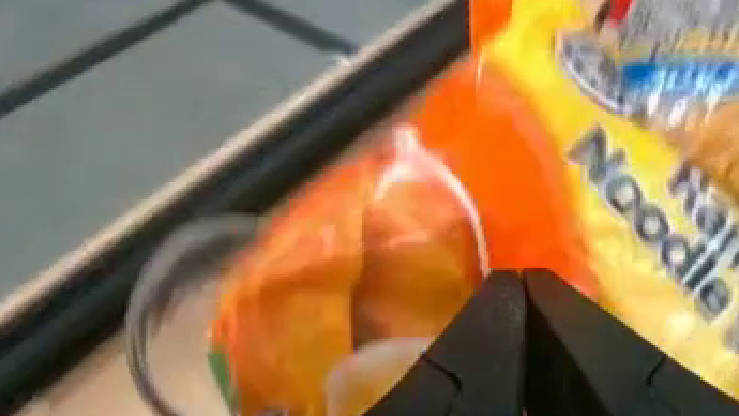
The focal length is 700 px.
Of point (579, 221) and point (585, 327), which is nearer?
point (585, 327)

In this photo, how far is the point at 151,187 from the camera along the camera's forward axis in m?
1.498

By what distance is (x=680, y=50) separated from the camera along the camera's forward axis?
7.21 inches

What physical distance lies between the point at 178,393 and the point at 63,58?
1.786m

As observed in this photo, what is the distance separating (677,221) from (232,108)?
5.196 feet

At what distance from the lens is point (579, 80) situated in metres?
0.139

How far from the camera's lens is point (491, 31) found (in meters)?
0.150

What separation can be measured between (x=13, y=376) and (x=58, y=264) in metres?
0.043

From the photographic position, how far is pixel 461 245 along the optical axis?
4.66 inches

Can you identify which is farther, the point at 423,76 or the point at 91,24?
the point at 91,24

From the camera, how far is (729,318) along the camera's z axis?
117mm

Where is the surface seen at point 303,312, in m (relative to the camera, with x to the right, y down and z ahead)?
(-0.011, 0.017, 0.119)

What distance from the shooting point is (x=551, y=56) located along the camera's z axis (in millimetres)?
141

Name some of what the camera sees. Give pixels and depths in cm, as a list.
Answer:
- orange packet [375, 260]: 11.7 cm

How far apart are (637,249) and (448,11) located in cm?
27.5

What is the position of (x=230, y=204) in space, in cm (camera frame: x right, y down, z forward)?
(-5.3, -0.2, 28.1)

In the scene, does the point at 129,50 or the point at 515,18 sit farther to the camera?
the point at 129,50

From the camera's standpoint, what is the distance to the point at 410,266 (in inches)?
4.59
